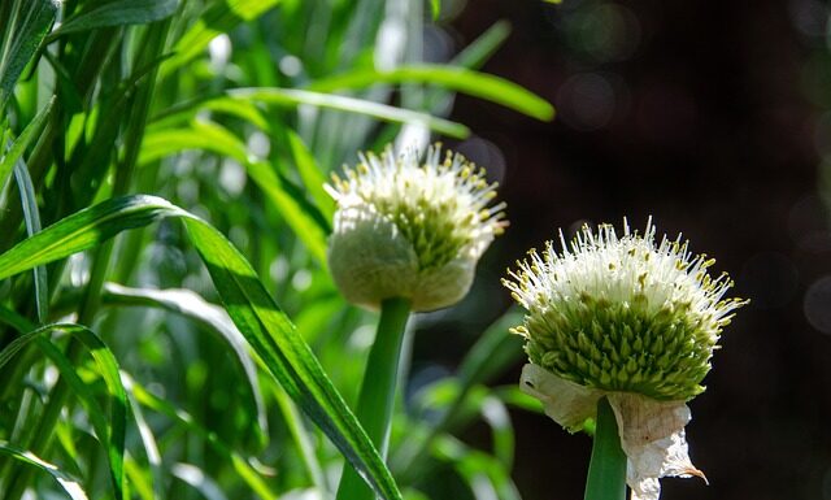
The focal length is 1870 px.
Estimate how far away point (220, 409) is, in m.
0.682
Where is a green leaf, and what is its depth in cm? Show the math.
Position in the image: (447, 79)
Opposite edges: (314, 82), (553, 108)
Span in the image = √((553 − 314)² + (108 − 82)²) = 240 px
Real span ≈ 7.4 cm
Distance from the camera = focal length × real span ÷ span in the image = 1870 × 7.4 ÷ 240 = 57.7 cm
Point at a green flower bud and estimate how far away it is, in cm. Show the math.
Position in the image: (623, 313)
Opposite edges: (504, 282), (719, 331)
Span in the image = √((719 − 504)² + (331 − 282)²) = 221 px
Real span ≈ 4.8 cm
Distance from the camera = focal length × real span ÷ span in the image = 1870 × 4.8 ÷ 221 = 40.6 cm
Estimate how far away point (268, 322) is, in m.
0.401
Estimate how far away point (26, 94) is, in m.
0.479
